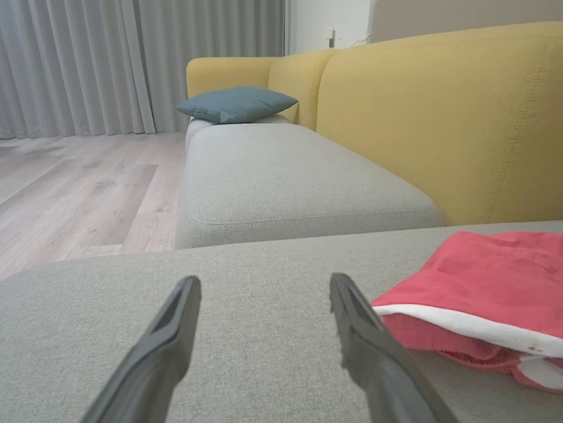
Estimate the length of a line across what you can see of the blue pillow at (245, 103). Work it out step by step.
True size ≈ 65.2 cm
Opposite edges: (176, 108), (297, 101)
Size in the image = sqrt((297 - 176)^2 + (108 - 101)^2) = 121 px
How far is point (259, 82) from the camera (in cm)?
259.0
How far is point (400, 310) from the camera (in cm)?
22.7
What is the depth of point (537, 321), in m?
0.207
